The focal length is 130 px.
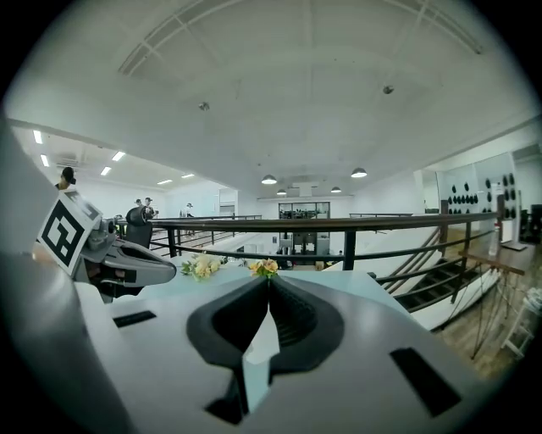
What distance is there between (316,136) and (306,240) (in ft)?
17.803

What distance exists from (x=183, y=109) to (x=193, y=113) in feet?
0.806

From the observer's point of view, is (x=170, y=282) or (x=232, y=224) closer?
(x=170, y=282)

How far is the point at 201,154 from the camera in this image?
9.639 ft

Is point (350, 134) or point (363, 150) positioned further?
point (363, 150)

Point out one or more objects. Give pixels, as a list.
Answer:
- wipe (260, 344)

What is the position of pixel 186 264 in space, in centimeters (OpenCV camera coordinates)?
(-41.8, 24.6, 53.2)

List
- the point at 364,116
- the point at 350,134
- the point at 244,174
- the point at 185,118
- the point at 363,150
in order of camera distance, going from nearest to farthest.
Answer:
the point at 185,118 → the point at 364,116 → the point at 350,134 → the point at 363,150 → the point at 244,174

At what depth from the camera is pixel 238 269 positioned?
2.093 ft

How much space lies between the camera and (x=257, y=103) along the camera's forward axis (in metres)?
2.237

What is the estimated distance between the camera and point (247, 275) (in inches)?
22.77

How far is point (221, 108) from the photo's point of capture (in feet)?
7.159

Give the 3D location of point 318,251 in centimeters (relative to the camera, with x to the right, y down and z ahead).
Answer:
(255.9, 206.8, 680.0)

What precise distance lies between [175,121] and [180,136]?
0.365m

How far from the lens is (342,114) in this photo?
7.941 ft

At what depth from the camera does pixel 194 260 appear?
1.897 ft

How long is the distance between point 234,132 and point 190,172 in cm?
156.9

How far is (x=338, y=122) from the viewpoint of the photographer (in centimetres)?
269.9
